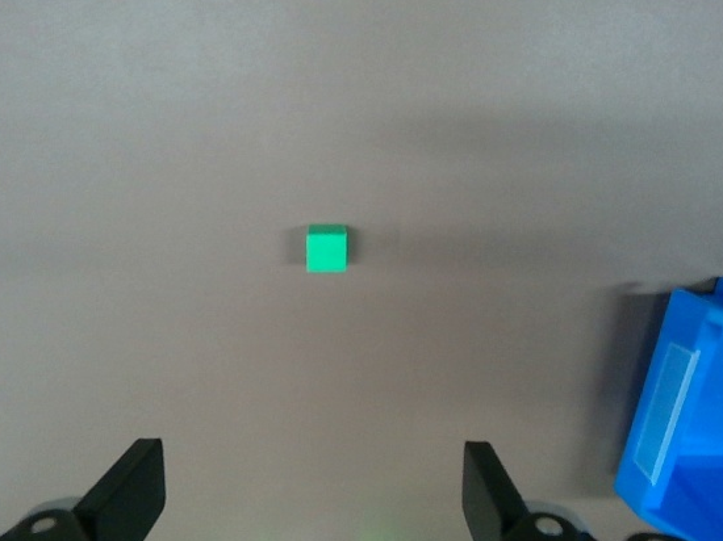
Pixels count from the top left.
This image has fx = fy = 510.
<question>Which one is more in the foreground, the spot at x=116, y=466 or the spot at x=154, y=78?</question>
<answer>Closer: the spot at x=116, y=466</answer>
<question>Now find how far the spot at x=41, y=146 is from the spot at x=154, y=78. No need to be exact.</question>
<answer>Straight line: 12 cm.</answer>
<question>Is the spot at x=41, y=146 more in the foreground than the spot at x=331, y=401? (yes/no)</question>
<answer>yes</answer>
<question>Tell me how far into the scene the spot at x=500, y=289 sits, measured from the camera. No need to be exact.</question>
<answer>I'd say 50 cm.</answer>
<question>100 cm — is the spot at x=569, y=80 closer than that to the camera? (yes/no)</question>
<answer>yes</answer>
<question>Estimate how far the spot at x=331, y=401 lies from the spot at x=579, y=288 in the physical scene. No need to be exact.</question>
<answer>Best guess: 28 cm.</answer>
